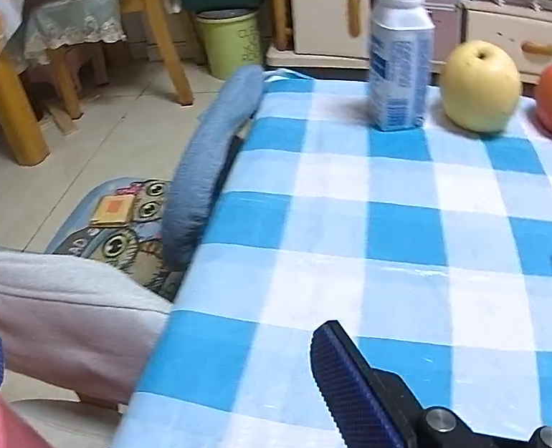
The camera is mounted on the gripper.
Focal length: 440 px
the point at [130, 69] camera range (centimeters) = 168.5
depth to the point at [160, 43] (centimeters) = 125.0
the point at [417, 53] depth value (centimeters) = 33.7
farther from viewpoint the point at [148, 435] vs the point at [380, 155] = point at [380, 155]
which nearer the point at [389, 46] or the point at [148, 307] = point at [148, 307]
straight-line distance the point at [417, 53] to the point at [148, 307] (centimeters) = 28.8
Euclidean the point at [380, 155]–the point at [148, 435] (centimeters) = 27.4
